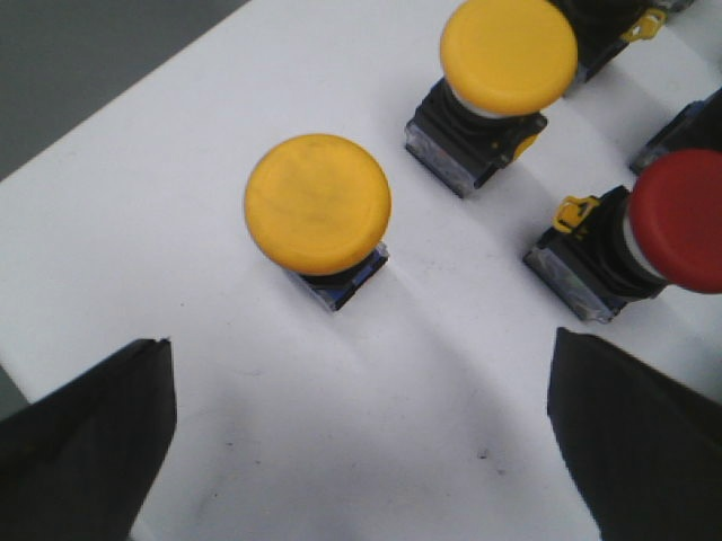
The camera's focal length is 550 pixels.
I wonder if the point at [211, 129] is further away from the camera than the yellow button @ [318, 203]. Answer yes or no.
yes

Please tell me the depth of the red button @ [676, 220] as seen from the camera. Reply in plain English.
Around 14.0 cm.

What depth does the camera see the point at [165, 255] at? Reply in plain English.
Approximately 21.0 cm.

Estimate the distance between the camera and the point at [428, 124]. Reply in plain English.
Depth: 19.4 cm.

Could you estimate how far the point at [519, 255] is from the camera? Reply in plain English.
It's roughly 21.5 cm from the lens.

